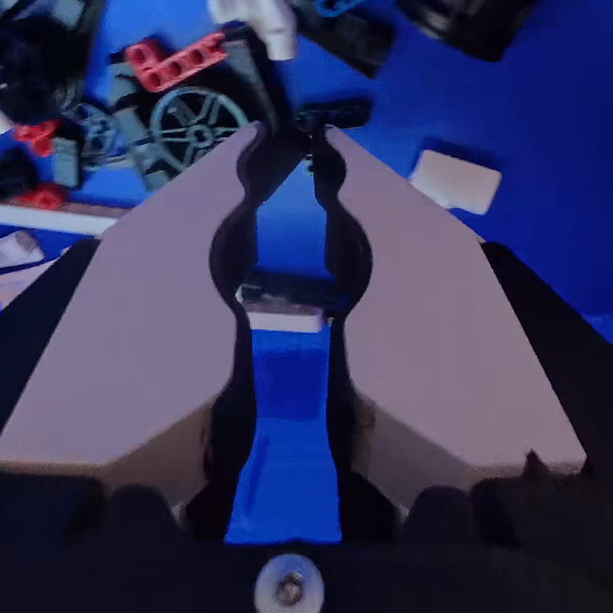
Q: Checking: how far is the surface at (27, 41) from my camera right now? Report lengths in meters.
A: 0.154 meters.
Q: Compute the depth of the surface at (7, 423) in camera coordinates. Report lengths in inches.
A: It's about 2.8 inches away.
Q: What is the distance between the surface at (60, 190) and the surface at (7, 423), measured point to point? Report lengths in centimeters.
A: Around 15.6 centimeters, point to point.
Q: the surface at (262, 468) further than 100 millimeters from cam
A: Yes
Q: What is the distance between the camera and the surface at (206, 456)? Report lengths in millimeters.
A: Maybe 76 millimeters.
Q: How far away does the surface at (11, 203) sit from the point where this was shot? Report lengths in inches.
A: Roughly 8.3 inches.
